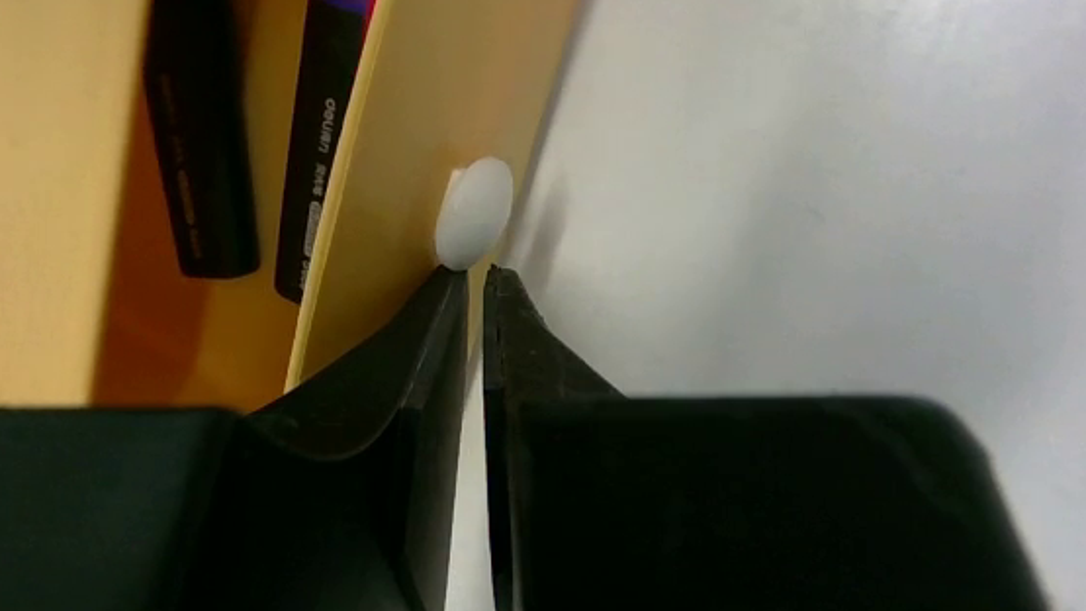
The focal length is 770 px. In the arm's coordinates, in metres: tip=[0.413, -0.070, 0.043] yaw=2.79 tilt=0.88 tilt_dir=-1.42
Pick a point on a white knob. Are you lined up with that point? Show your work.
White knob: at (474, 212)
Spot straight below the gripper: (547, 257)
Gap right in the image ≈ 0.002 m
Gap up in the image ≈ 0.016 m
Image right, in the arm's axes = (cos(yaw), sin(yaw)) = (cos(2.79), sin(2.79)) = (-0.939, 0.344)
Image up, in the arm's axes = (-sin(yaw), cos(yaw)) = (-0.344, -0.939)
Move = gap right · image right + gap up · image up = 0.002 · (-0.939, 0.344) + 0.016 · (-0.344, -0.939) = (-0.007, -0.014) m
New position = tip + move = (0.413, -0.070) + (-0.007, -0.014) = (0.406, -0.084) m
Distance to move = √((-0.007)² + (-0.014)²) = 0.016 m
Lined up (within 0.02 m)? 0.016 < 0.02, so yes
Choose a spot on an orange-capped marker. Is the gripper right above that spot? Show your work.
Orange-capped marker: at (196, 134)
Spot straight below the gripper: (547, 257)
Gap right in the image ≈ -0.081 m
Gap up in the image ≈ 0.028 m
Image right, in the arm's axes = (cos(yaw), sin(yaw)) = (cos(2.79), sin(2.79)) = (-0.939, 0.344)
Image up, in the arm's axes = (-sin(yaw), cos(yaw)) = (-0.344, -0.939)
Move = gap right · image right + gap up · image up = -0.081 · (-0.939, 0.344) + 0.028 · (-0.344, -0.939) = (0.066, -0.054) m
New position = tip + move = (0.413, -0.070) + (0.066, -0.054) = (0.479, -0.124) m
Distance to move = √(0.066² + (-0.054)²) = 0.085 m
Lined up (within 0.02 m)? 0.085 ≥ 0.02, so no
